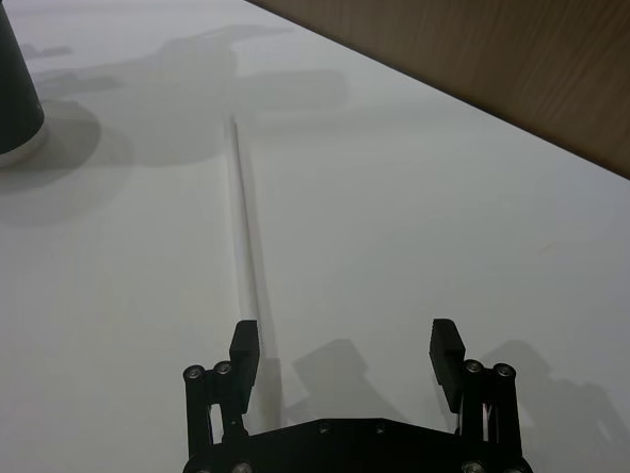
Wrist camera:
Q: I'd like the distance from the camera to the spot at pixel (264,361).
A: roughly 19.9 centimetres
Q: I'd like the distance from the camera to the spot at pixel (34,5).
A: roughly 39.6 centimetres
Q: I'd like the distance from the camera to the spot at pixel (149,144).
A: roughly 28.3 centimetres
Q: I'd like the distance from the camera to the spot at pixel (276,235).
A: roughly 24.4 centimetres
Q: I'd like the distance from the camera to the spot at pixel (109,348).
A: roughly 19.7 centimetres
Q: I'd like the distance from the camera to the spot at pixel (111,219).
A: roughly 24.3 centimetres
